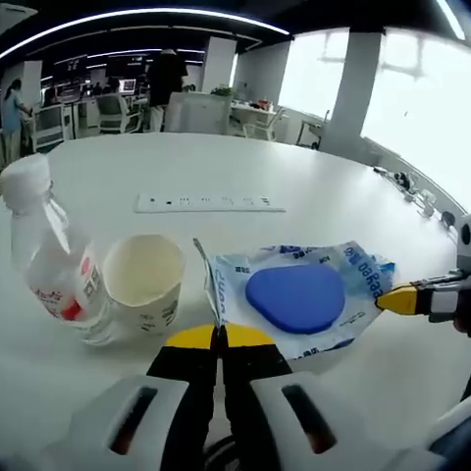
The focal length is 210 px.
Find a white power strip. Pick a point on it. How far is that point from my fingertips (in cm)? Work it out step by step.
Where the fingertips would meet: pixel (216, 313), depth ≈ 12.4 cm
White power strip: pixel (148, 203), depth ≈ 36.5 cm
Ahead = object depth − fingertip depth = 36.5 − 12.4 = 24.1 cm
Right of the fingertips ≈ -12.9 cm
Down from the fingertips ≈ -10.6 cm
Straight-line distance = √(ahead² + right² + down²) = √(24.1² + (-12.9)² + (-10.6)²) = 29.3 cm
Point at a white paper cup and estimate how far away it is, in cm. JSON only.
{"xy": [144, 265], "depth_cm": 16.3}
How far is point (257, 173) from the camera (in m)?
0.55
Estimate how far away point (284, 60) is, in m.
3.07
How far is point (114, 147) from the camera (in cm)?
60.5
